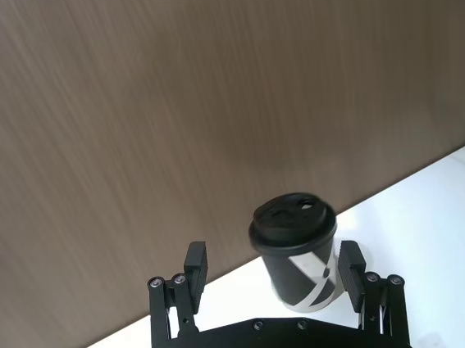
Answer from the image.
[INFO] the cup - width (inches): 2.8
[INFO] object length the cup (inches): 4.8
